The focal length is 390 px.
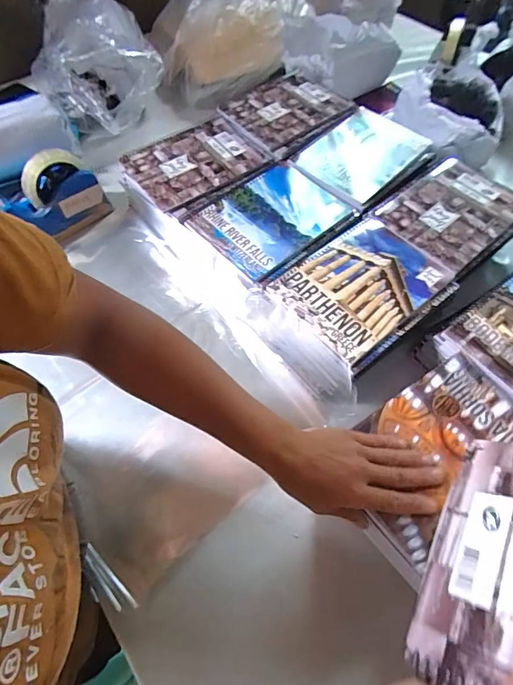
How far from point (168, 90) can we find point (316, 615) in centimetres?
97.6

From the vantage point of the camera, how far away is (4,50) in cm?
86.9

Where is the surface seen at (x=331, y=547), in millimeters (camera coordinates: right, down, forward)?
(81, 222, 426)

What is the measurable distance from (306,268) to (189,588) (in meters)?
0.394

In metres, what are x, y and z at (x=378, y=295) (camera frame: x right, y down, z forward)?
(0.153, -0.059, 0.493)

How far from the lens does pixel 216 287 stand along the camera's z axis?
0.770 m

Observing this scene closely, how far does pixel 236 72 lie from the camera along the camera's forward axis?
0.839 m

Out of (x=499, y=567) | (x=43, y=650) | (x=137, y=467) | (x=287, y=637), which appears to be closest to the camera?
(x=499, y=567)

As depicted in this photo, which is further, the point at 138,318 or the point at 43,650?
the point at 138,318

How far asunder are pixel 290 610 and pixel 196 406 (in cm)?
24.1

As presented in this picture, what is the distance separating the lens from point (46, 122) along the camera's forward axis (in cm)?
65.4

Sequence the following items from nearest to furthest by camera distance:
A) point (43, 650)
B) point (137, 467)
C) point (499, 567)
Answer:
point (499, 567) → point (43, 650) → point (137, 467)

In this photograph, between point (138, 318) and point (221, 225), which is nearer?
point (138, 318)

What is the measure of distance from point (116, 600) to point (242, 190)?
21.09 inches

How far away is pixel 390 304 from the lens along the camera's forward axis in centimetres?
48.8

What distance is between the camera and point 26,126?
0.655m

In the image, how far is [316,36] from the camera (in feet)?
2.754

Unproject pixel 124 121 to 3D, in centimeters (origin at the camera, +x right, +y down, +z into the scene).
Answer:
(-23.7, -39.6, 70.4)

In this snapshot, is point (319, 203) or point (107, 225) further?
point (107, 225)

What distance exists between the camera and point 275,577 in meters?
0.422

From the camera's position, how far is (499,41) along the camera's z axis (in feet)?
2.577

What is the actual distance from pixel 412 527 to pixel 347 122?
0.609m

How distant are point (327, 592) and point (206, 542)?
138 millimetres
